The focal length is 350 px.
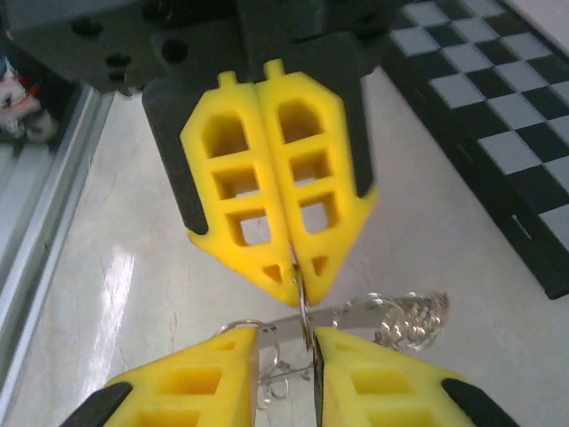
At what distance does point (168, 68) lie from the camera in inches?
3.25

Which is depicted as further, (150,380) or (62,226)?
(62,226)

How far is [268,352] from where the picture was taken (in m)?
0.241

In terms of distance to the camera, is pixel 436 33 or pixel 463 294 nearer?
pixel 463 294

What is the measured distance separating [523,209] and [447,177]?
0.072 m

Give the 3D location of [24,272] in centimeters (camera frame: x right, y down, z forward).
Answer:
(-18.9, 4.3, 25.5)

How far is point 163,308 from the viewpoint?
25.0 cm

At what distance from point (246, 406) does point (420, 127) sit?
0.351m

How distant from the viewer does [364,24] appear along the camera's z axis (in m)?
0.109

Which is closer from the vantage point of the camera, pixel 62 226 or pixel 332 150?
pixel 332 150

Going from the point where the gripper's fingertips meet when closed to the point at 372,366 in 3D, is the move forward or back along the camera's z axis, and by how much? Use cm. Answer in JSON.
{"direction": "back", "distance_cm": 2.3}

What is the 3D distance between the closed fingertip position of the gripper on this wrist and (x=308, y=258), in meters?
0.024

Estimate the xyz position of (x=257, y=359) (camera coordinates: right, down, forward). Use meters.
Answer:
(-0.006, 0.039, 0.093)

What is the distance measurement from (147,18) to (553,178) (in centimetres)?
33.2

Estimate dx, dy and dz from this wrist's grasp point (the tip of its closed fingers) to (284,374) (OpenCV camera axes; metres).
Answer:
(0.002, 0.071, 0.139)

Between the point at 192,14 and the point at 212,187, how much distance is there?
0.133 ft

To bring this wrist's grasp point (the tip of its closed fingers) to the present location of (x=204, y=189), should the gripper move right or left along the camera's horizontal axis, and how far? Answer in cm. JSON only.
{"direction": "left", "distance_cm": 2.0}

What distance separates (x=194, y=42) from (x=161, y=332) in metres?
0.211

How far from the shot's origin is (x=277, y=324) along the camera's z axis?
24.7cm

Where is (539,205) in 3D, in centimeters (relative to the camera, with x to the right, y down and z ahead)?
(20.4, -0.8, 27.3)

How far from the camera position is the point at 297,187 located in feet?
0.291

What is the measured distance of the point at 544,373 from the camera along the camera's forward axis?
0.248 m

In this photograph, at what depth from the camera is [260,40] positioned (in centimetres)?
7.9

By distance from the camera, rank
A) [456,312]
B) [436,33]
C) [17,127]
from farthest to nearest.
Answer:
[436,33] → [17,127] → [456,312]

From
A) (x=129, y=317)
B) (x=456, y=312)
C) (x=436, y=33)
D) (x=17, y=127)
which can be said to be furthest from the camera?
(x=436, y=33)

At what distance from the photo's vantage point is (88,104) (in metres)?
0.339

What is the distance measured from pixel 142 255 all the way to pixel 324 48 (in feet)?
0.761
